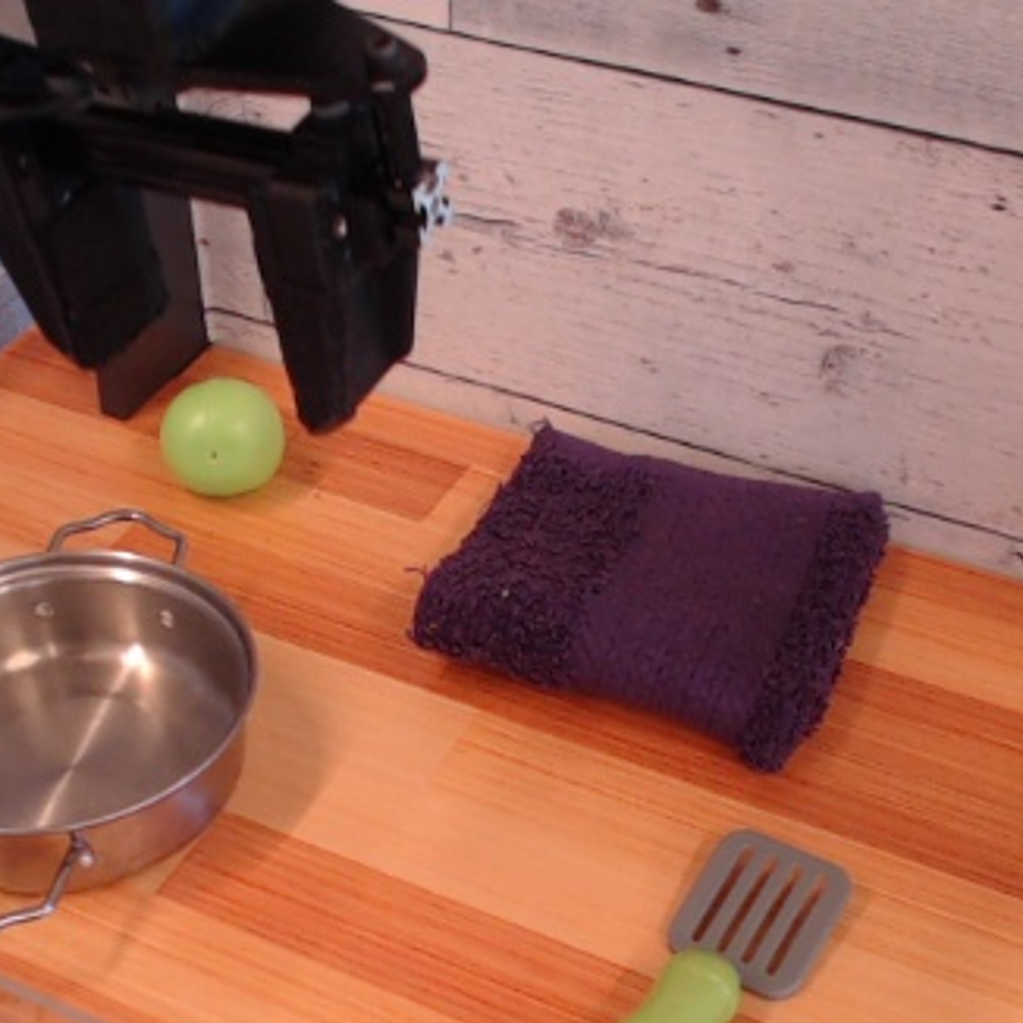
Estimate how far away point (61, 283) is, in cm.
34.0
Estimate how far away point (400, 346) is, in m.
0.337
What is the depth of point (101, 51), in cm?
29.3
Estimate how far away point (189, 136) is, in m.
0.311
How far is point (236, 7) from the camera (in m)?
0.298
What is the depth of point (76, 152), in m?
0.322
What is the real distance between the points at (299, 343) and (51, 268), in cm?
5.4
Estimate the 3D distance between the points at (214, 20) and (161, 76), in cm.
1.3
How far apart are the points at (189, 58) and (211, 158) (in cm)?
1.9
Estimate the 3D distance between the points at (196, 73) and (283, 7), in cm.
2.1
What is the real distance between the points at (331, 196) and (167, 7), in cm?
3.6
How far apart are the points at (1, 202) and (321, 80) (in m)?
0.075
